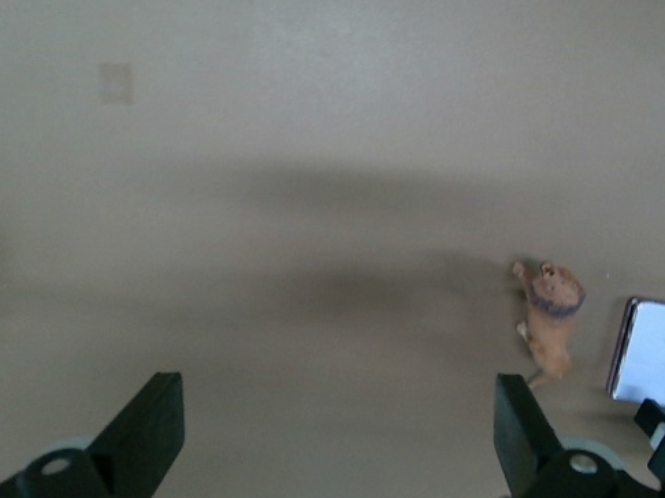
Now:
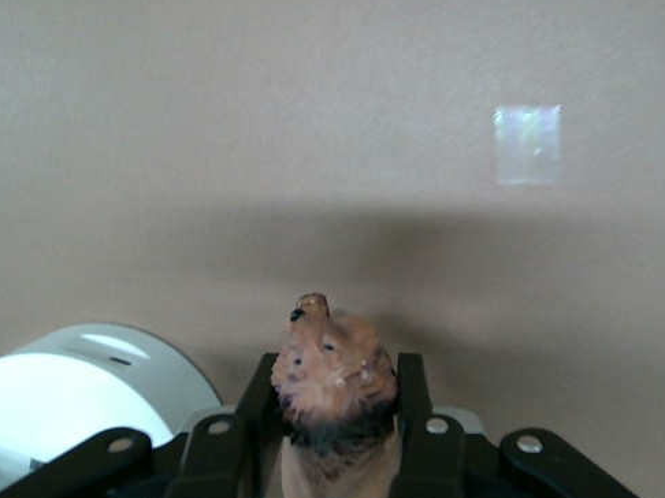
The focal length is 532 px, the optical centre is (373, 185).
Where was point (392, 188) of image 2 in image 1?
[42, 107]
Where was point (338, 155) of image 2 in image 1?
[11, 88]
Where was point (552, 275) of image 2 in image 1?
[132, 156]
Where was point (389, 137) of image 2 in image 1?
[39, 79]
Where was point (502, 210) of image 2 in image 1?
[104, 121]
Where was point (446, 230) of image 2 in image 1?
[74, 131]
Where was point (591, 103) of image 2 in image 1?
[149, 65]
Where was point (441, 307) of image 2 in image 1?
[73, 173]
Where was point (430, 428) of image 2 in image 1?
on the gripper
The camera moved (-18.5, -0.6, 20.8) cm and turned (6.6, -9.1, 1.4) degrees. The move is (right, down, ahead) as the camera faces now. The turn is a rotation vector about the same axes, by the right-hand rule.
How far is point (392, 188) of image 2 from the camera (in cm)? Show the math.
Same point in image 1: (42, 107)
Lens distortion: small
Without the rotation = (42, 107) rotated by (-6.6, 9.1, -1.4) degrees = (151, 179)
Shift in x = 151 - 392 = -241 px
Pixels from centre = 151 - 373 = -222 px
Depth = (focal length * move right - pixels from centre * move ahead) / shift = (532 * (-18.5) - (-222) * 20.8) / (-241) = (-9842 - (-4617.6)) / (-241) = -5224.4 / (-241) = 21.7 cm
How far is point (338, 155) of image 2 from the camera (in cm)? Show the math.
Same point in image 1: (11, 88)
Lens distortion: small
Without the rotation = (11, 88) rotated by (-6.6, 9.1, -1.4) degrees = (126, 163)
Shift in x = 126 - 338 = -212 px
Pixels from centre = 126 - 373 = -247 px
Depth = (focal length * move right - pixels from centre * move ahead) / shift = (532 * (-18.5) - (-247) * 20.8) / (-212) = (-9842 - (-5137.6)) / (-212) = -4704.4 / (-212) = 22.2 cm
